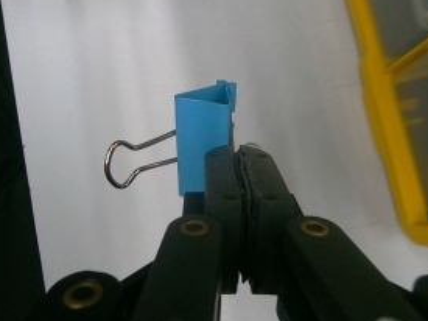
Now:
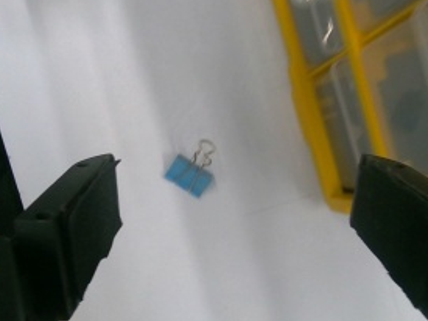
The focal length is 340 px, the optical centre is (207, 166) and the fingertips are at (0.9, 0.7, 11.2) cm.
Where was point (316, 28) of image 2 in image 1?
out of view
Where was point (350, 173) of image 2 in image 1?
out of view
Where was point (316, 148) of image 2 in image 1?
[393, 162]
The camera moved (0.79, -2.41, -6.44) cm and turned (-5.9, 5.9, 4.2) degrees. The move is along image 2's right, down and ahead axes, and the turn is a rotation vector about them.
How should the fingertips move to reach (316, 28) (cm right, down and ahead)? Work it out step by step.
Match in image 1: out of view, so can't triangulate
Estimated depth ≈ 27.0 cm
Right of the camera = (x − centre x) × depth ÷ focal length = (316 − 207) × 27.0 ÷ 340 = 8.7 cm
Down from the camera = (y − centre y) × depth ÷ focal length = (28 − 166) × 27.0 ÷ 340 = -11.0 cm
From the fingertips = (right, down, depth) − fingertips = (8.7, -11.0, 27.0) − (0.9, 0.7, 11.2) = (7.8, -11.7, 15.8) cm
Between the fingers? no
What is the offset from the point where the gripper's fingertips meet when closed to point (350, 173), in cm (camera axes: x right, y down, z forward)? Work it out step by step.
Match in image 1: out of view, so can't triangulate
Estimated depth ≈ 31.4 cm
Right of the camera = (x − centre x) × depth ÷ focal length = (350 − 207) × 31.4 ÷ 340 = 13.2 cm
Down from the camera = (y − centre y) × depth ÷ focal length = (173 − 166) × 31.4 ÷ 340 = 0.6 cm
From the fingertips = (right, down, depth) − fingertips = (13.2, 0.6, 31.4) − (0.9, 0.7, 11.2) = (12.3, -0.1, 20.2) cm
Between the fingers? no
